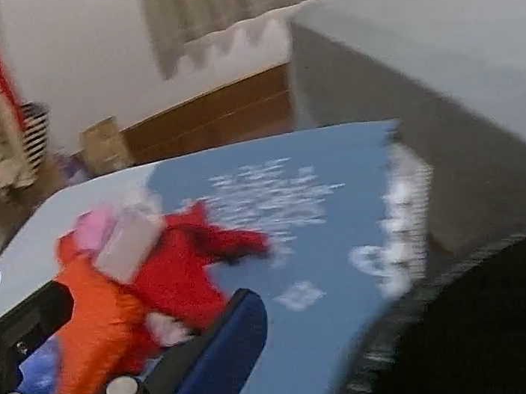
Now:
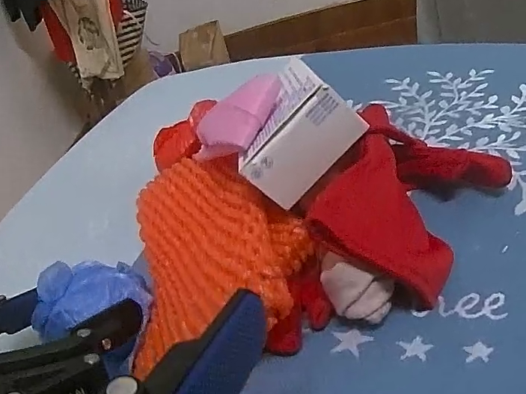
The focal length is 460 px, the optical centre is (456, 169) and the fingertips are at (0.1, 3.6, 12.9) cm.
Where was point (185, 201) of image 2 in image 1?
[75, 285]
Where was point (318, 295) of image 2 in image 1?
[151, 336]
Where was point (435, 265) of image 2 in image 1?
[212, 309]
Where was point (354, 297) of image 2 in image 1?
[163, 333]
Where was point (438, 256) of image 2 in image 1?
[214, 303]
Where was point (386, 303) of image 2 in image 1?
[184, 334]
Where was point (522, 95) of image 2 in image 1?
[302, 176]
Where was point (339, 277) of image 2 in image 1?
[151, 321]
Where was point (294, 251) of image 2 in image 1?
[134, 309]
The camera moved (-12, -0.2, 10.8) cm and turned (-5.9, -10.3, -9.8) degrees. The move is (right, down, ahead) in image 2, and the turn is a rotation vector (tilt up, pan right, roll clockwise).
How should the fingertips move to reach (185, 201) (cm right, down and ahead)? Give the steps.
Match in image 1: (75, 285)
Lens distortion: too large to triangulate
Estimated depth ≈ 22.2 cm
Right of the camera ≈ -15.0 cm
Down from the camera ≈ 1.8 cm
From the fingertips = (right, down, depth) − fingertips = (-15.0, 1.8, 22.2) − (0.1, 3.6, 12.9) = (-15.1, -1.8, 9.3) cm
Between the fingers? no
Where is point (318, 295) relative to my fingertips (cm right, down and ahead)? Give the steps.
Match in image 1: (151, 336)
Lens distortion: too large to triangulate
Estimated depth ≈ 19.7 cm
Right of the camera ≈ -6.3 cm
Down from the camera ≈ 5.8 cm
From the fingertips = (right, down, depth) − fingertips = (-6.3, 5.8, 19.7) − (0.1, 3.6, 12.9) = (-6.4, 2.2, 6.8) cm
Between the fingers? no
